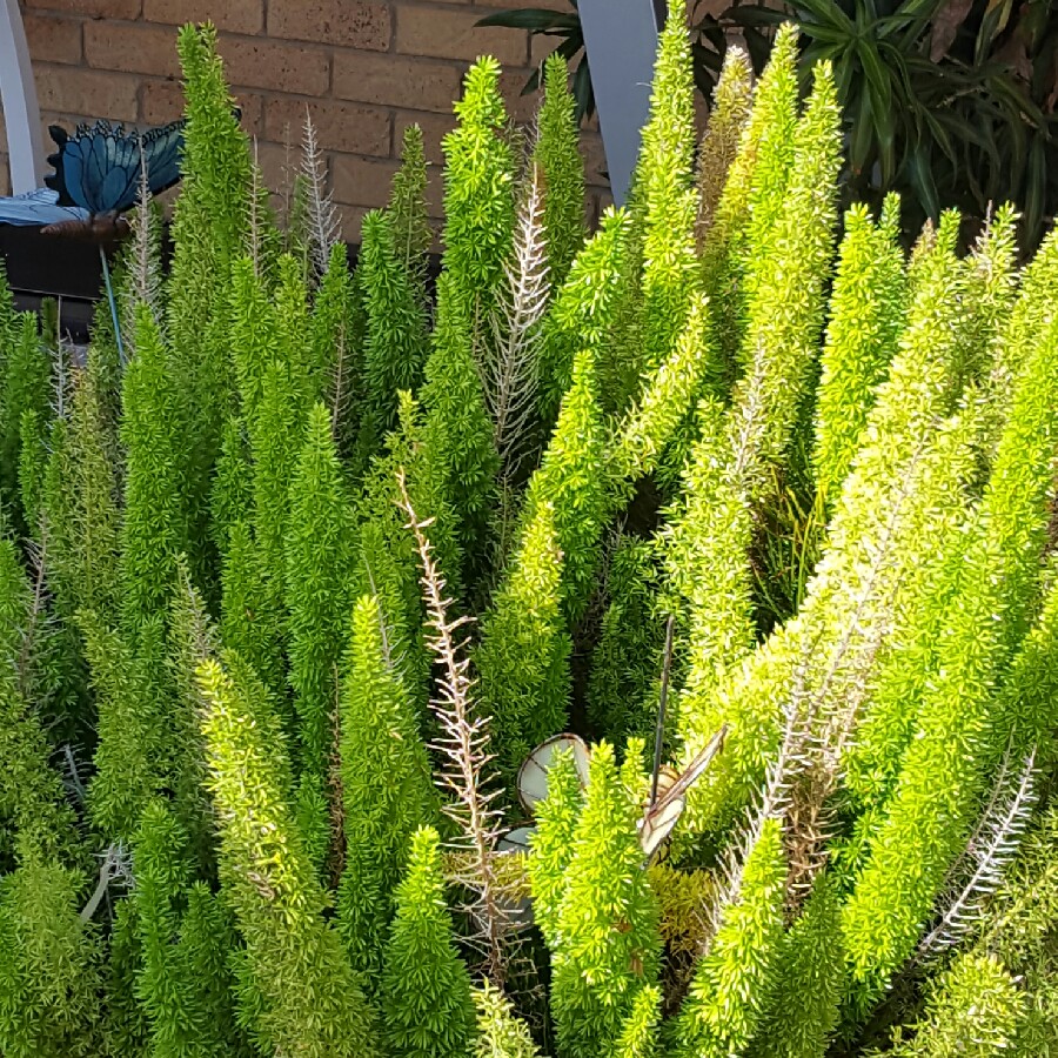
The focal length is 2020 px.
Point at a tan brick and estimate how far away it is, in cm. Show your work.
Pixel: (396, 80)
Edges: (334, 73), (459, 88)
Span in the image = √((459 - 334)² + (88 - 73)²) = 126 px
Actual span ≈ 22.0 cm
Distance from the camera = focal length × actual span / span in the image = 2020 × 22.0 / 126 = 352.7 cm
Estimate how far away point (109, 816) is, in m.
0.767
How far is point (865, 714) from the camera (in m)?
0.717
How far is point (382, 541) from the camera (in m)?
0.748
